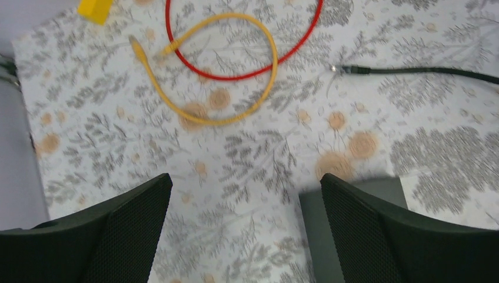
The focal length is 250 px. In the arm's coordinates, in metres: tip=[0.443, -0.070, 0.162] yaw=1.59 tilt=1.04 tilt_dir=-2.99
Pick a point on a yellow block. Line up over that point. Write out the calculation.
Yellow block: pixel (92, 12)
Going straight down, the gripper lands at: (275, 180)
Offset right in the image ≈ -0.253 m
Offset up in the image ≈ 0.232 m
Image right, in the arm's axes = (cos(yaw), sin(yaw)) = (cos(1.59), sin(1.59)) = (-0.019, 1.000)
Image up, in the arm's axes = (-sin(yaw), cos(yaw)) = (-1.000, -0.019)
Move = offset right × image right + offset up × image up = -0.253 × (-0.019, 1.000) + 0.232 × (-1.000, -0.019) = (-0.227, -0.257) m
New position = tip + move = (0.443, -0.070) + (-0.227, -0.257) = (0.216, -0.327) m
Length of the move = √((-0.227)² + (-0.257)²) = 0.343 m
Lined up already (within 0.02 m)? 0.343 ≥ 0.02, so no
